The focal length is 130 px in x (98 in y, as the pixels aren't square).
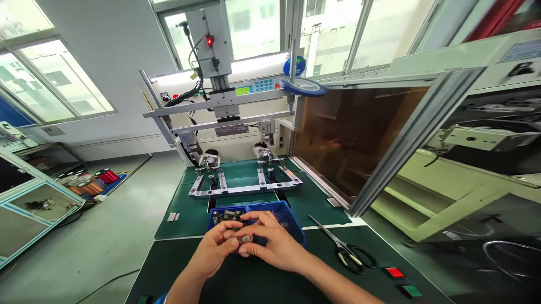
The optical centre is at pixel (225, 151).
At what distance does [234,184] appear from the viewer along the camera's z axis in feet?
2.128

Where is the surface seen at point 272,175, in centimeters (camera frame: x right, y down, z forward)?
(21.2, 14.5, 59.9)

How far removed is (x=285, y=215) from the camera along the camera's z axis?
401 millimetres

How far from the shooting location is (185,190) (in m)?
0.626

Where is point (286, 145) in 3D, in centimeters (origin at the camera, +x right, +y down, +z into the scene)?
(32.4, -4.3, 71.1)

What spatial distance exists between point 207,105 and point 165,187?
6.296 ft

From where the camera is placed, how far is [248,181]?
0.622 m

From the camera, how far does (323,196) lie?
0.466m

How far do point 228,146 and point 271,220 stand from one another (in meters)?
0.490

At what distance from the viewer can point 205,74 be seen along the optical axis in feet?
1.081

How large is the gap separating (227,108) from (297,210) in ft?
1.592

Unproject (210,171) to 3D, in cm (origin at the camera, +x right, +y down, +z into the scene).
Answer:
(-6.8, 11.8, 59.4)

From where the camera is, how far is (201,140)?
69.6 cm

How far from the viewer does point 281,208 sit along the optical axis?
422 millimetres

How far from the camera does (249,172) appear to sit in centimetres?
67.6
